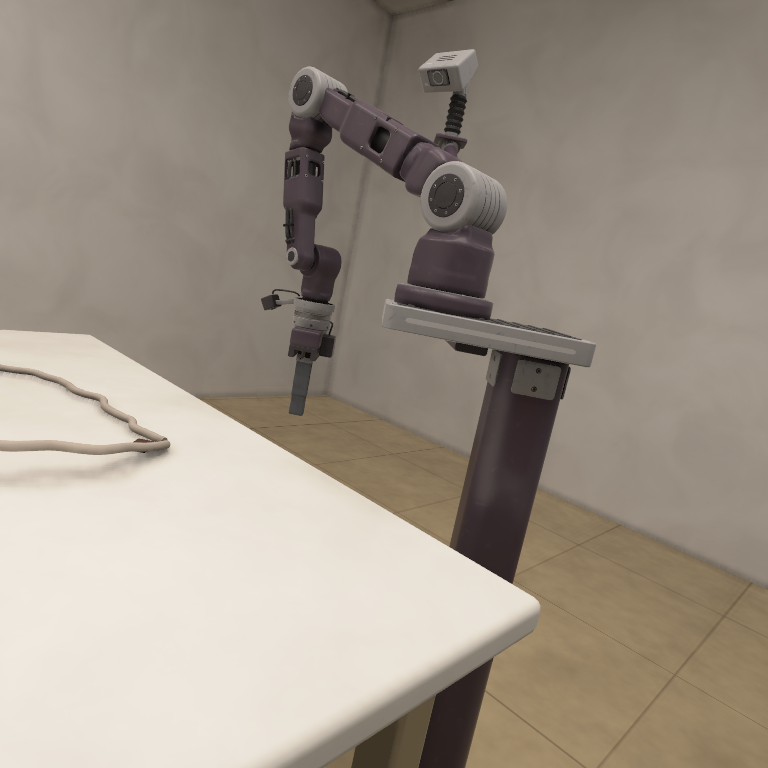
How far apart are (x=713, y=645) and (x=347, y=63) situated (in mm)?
3926

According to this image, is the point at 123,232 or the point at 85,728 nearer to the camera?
the point at 85,728

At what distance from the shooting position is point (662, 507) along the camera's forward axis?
2.772 m

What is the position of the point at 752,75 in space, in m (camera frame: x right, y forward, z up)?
(1.656, 2.507, 1.387)

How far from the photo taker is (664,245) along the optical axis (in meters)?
2.763

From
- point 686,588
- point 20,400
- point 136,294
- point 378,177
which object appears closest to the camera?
point 20,400

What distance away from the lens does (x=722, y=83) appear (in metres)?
2.588

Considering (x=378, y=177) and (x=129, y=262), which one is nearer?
(x=129, y=262)

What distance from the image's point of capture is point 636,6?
2854 mm

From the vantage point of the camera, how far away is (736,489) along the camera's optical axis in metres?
2.552

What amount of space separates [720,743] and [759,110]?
8.275ft

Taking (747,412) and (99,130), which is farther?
(99,130)

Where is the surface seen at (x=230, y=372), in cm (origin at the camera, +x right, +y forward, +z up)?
(-106.2, 385.9, 8.0)

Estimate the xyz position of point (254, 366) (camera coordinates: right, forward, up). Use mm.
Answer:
(-925, 3984, 125)

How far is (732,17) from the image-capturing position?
8.399ft

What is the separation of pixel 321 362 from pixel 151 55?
2.265 metres

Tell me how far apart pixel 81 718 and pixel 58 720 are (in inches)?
0.48

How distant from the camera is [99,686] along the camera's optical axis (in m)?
0.361

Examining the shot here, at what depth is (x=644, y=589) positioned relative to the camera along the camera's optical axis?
2.242 meters

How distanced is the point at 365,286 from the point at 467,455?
1.519 m

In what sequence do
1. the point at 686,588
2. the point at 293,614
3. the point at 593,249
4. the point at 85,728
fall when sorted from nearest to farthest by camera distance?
the point at 85,728
the point at 293,614
the point at 686,588
the point at 593,249

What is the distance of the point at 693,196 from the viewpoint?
8.770 ft

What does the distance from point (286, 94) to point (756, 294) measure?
9.655ft
